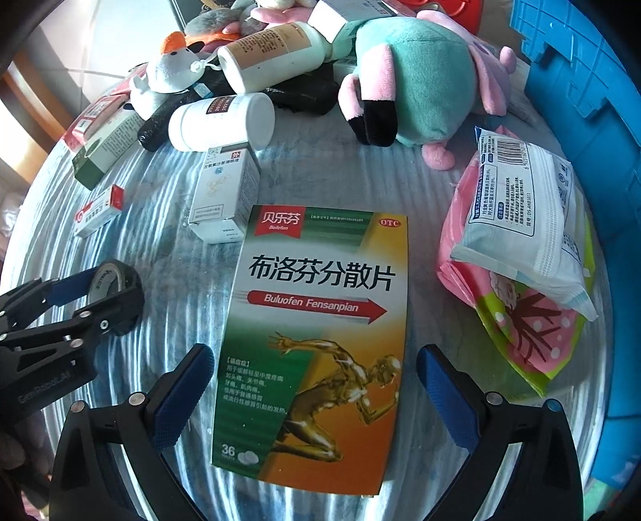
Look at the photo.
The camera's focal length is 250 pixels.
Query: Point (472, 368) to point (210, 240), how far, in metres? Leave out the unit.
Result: 0.170
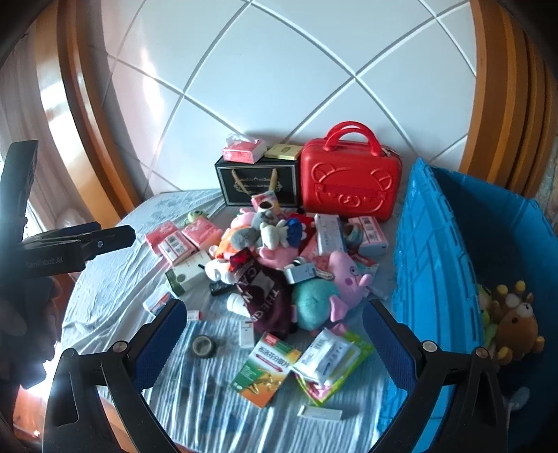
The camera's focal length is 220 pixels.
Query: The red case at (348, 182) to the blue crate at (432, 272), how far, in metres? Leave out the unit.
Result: 0.399
